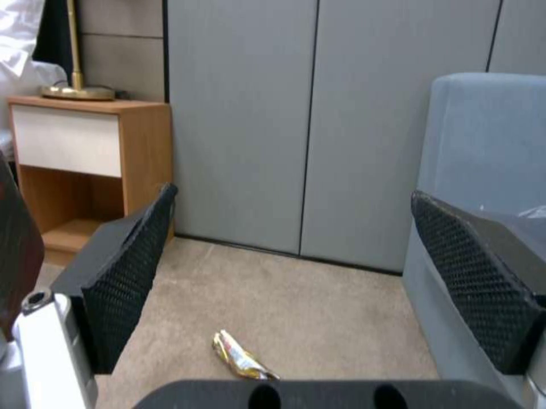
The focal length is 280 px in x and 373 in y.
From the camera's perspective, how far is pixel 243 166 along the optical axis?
1085 mm

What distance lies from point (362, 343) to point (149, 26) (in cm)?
108.8

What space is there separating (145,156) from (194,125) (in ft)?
0.73

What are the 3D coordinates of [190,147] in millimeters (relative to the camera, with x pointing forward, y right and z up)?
(1103, -327, 173)

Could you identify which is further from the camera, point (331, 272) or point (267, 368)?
point (331, 272)

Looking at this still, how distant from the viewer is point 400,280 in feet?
3.45

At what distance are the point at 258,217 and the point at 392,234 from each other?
52.0 cm

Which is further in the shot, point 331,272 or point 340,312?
point 331,272

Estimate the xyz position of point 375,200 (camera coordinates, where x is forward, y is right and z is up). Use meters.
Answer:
(1.026, 0.380, 0.013)

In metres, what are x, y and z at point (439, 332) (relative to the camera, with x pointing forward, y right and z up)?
(0.689, 0.419, -0.240)

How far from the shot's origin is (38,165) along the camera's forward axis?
2.803 ft

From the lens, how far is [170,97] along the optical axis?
1071mm

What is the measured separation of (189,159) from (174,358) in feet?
2.03

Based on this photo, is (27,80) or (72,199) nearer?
(27,80)

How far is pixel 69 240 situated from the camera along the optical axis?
953 millimetres

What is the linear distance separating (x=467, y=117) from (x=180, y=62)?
957 millimetres

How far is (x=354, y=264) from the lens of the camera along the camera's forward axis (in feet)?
3.60

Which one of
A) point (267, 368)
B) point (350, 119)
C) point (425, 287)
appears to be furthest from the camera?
point (350, 119)

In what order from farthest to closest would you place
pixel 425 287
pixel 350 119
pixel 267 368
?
pixel 350 119 > pixel 425 287 > pixel 267 368

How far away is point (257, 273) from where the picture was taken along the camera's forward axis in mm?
1019

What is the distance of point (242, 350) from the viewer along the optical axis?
2.215 ft

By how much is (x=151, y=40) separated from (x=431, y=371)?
3.976ft

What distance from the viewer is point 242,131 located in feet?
3.46
